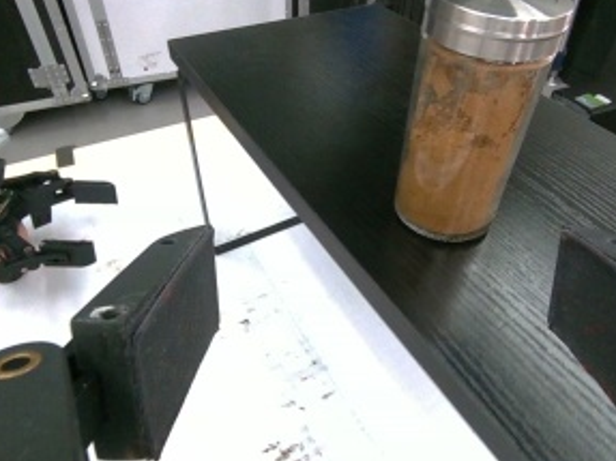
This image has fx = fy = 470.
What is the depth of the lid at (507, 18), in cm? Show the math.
Physical span ≈ 4.6 cm
Edge pixels: (428, 4), (567, 29)
Span in pixels = √((567 − 428)² + (29 − 4)²) = 141 px
Depth = focal length × physical span ÷ span in pixels = 470 × 4.6 ÷ 141 = 15.3 cm
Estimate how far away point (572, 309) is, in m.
0.094
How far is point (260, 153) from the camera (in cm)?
25.7
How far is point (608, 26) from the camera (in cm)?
208.1
